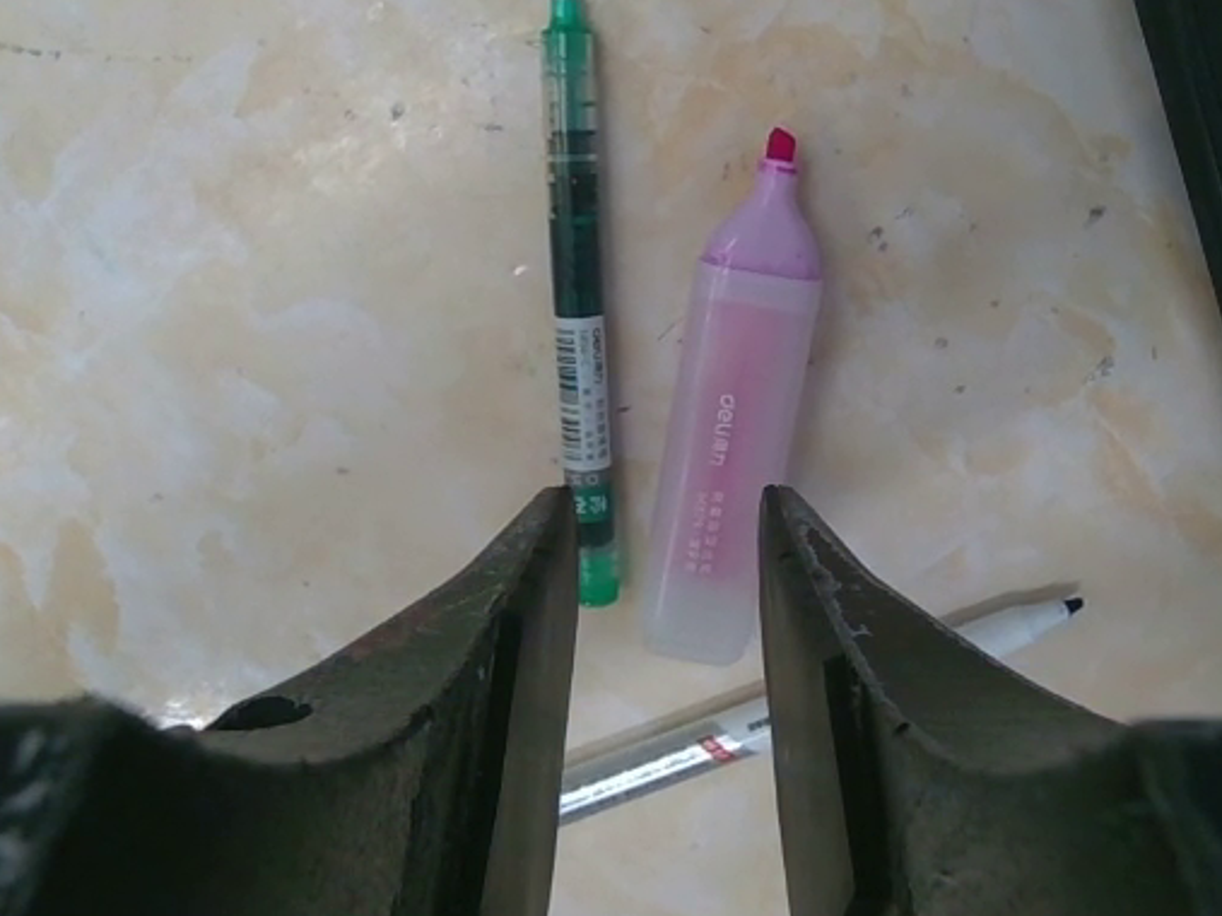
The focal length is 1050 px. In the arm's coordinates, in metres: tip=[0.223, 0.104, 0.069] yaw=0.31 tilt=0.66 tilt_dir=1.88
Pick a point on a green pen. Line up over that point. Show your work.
Green pen: pixel (565, 42)
Where the gripper would land: (673, 417)
Offset right in the picture ≈ -0.019 m
Offset up in the picture ≈ 0.067 m
Picture right, in the arm's axes = (cos(yaw), sin(yaw)) = (cos(0.31), sin(0.31)) = (0.952, 0.305)
Picture up, in the arm's axes = (-sin(yaw), cos(yaw)) = (-0.305, 0.952)
Move = offset right · picture right + offset up · picture up = -0.019 · (0.952, 0.305) + 0.067 · (-0.305, 0.952) = (-0.039, 0.058) m
Goal = tip + move = (0.223, 0.104) + (-0.039, 0.058) = (0.184, 0.162) m
Length of the move = √((-0.039)² + 0.058²) = 0.070 m
Lined up before moving (within 0.02 m)? 0.070 ≥ 0.02, so no
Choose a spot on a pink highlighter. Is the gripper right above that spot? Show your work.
Pink highlighter: pixel (750, 324)
Where the gripper would land: (673, 417)
Offset right in the picture ≈ 0.013 m
Offset up in the picture ≈ 0.019 m
Picture right, in the arm's axes = (cos(yaw), sin(yaw)) = (cos(0.31), sin(0.31)) = (0.952, 0.305)
Picture up, in the arm's axes = (-sin(yaw), cos(yaw)) = (-0.305, 0.952)
Move = offset right · picture right + offset up · picture up = 0.013 · (0.952, 0.305) + 0.019 · (-0.305, 0.952) = (0.007, 0.022) m
Goal = tip + move = (0.223, 0.104) + (0.007, 0.022) = (0.230, 0.126) m
Length of the move = √(0.007² + 0.022²) = 0.023 m
Lined up (within 0.02 m)? 0.023 ≥ 0.02, so no
